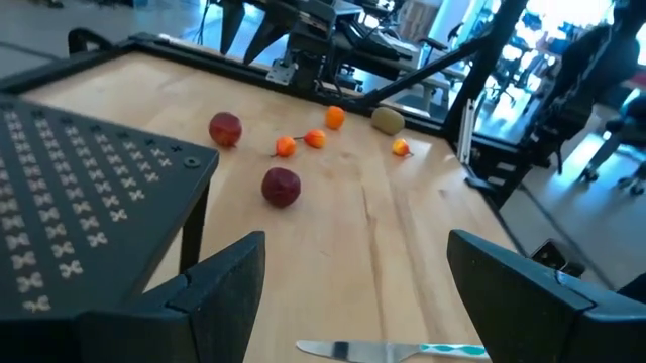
[request] wrist cam says up or down from the gripper's centerline for the silver-and-teal knife at <328, 348>?
[reply] In the wrist camera frame, the gripper points at the silver-and-teal knife at <328, 348> by going down.
[request] From the jaws, how far left or right is the silver-and-teal knife at <328, 348> in cm?
[reply] The lateral move that lines the hand up with the silver-and-teal knife at <328, 348> is 0.8 cm to the left.
[request] Distance of the silver-and-teal knife at <328, 348> from the lens in cm?
[reply] From where the picture was taken, the silver-and-teal knife at <328, 348> is about 26.6 cm away.
